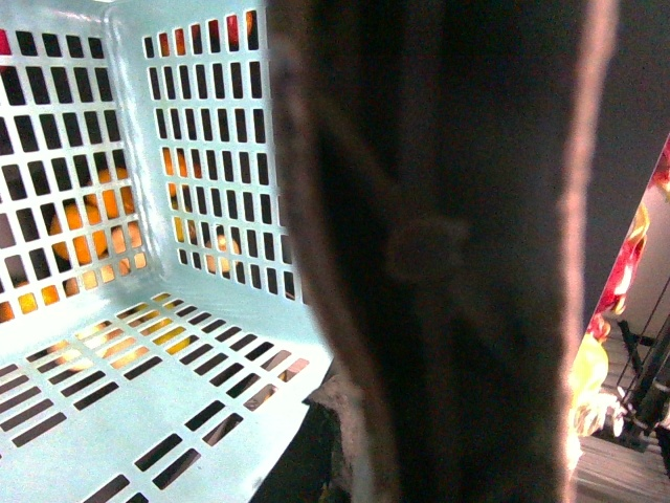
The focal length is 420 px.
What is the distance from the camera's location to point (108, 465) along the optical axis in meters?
0.202

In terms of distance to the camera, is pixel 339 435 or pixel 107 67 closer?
pixel 339 435

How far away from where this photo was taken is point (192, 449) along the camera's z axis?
0.207 m

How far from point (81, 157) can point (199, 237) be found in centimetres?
9.2

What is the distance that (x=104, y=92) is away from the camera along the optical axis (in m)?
0.275

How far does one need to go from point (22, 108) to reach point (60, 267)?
4.25 inches

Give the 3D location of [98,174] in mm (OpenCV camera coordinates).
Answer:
(-163, -57, 287)

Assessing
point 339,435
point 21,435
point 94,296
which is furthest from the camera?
point 94,296

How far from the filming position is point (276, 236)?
11.12 inches

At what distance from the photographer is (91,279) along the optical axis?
0.975 feet

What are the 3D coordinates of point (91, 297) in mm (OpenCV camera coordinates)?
(-173, 29, 296)

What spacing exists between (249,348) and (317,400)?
0.202 metres

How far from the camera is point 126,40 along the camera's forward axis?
0.271 meters

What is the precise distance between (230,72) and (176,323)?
0.171 meters

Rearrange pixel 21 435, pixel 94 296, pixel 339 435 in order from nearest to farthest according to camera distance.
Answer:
pixel 339 435
pixel 21 435
pixel 94 296

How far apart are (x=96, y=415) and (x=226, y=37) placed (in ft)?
0.745

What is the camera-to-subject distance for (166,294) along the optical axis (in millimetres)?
336

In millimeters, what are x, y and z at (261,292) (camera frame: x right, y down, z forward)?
(-53, 26, 304)

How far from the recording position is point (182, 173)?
1.010 feet

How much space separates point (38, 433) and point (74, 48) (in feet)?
0.738

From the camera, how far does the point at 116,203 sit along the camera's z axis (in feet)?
0.967
